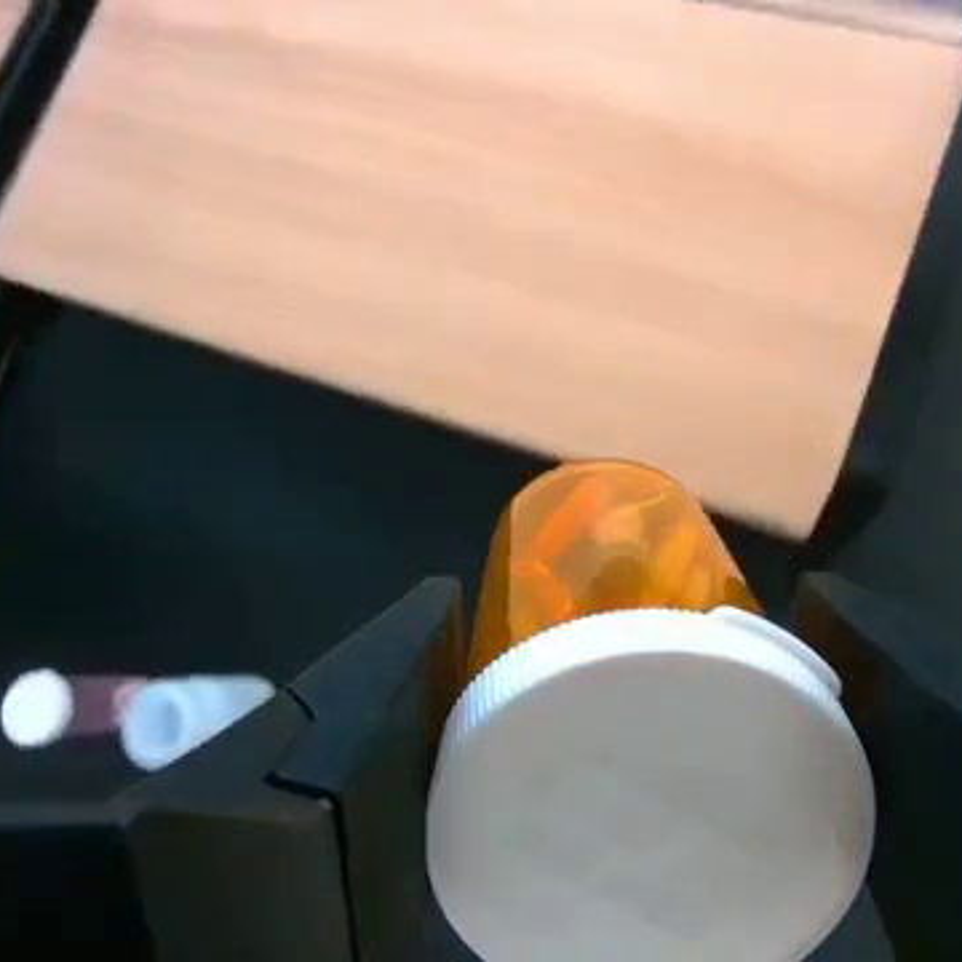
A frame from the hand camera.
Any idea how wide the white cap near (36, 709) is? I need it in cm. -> My estimate is 2.8 centimetres.
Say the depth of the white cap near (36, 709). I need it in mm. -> Maybe 324 millimetres.
